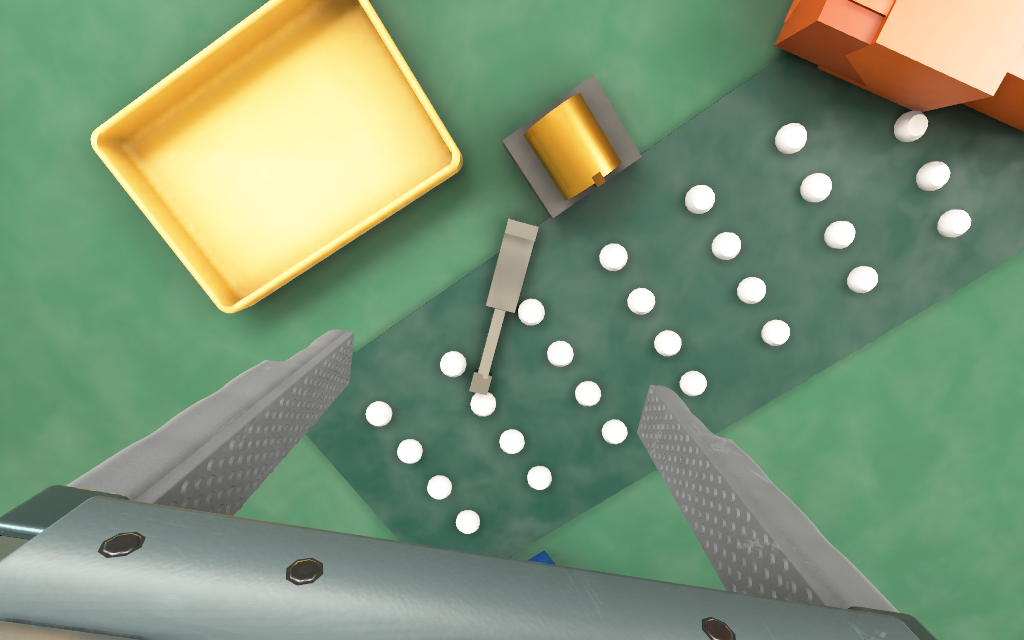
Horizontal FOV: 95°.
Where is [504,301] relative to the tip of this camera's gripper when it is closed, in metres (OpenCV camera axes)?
(0.000, -0.042, 0.141)

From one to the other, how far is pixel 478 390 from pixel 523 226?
0.421 ft

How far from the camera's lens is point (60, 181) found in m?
0.33

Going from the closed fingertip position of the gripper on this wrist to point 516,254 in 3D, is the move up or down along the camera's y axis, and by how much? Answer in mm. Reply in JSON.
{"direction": "up", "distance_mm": 75}

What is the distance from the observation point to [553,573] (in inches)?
2.84

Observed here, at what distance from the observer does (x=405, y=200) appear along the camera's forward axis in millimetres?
313

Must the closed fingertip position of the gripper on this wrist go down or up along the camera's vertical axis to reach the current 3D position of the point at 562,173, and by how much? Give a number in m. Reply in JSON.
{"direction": "up", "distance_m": 0.121}

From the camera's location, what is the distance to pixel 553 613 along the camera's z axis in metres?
0.07

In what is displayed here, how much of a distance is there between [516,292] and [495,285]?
1.6 centimetres

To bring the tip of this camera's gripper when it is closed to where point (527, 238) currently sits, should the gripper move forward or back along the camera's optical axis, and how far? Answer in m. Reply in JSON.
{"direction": "forward", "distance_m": 0.127}

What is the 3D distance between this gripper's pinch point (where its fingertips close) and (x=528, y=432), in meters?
0.19

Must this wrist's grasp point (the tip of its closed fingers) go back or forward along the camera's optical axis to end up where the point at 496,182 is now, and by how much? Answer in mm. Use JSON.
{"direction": "forward", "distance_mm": 131}

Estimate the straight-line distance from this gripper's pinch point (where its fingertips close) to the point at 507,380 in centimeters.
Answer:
16.4

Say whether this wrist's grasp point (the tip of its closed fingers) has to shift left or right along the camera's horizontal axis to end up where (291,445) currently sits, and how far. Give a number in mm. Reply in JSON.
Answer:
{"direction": "left", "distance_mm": 65}

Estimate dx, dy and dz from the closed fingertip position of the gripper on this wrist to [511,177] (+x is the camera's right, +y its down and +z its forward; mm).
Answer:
(5, -130, 130)

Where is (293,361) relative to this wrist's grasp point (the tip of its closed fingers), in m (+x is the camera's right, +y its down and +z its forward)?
(-0.067, -0.014, -0.050)

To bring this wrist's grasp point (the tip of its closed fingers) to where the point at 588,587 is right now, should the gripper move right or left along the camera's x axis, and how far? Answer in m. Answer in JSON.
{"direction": "right", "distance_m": 0.017}

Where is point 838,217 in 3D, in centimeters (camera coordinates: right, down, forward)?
(23.8, -7.5, 34.3)

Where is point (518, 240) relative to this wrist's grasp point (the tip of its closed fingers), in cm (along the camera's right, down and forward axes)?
(1.0, -8.5, 13.1)
